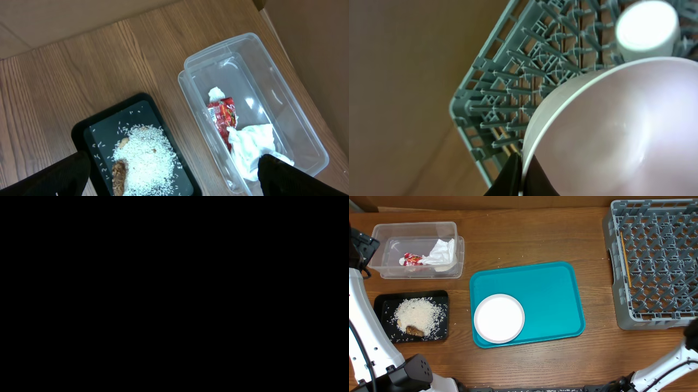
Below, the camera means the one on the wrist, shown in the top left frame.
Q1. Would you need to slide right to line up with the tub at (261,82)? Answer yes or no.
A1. yes

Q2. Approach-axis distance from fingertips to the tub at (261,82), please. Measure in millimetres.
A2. 350 millimetres

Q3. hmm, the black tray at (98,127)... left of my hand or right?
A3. left

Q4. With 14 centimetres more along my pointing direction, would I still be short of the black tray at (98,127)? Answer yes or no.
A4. yes

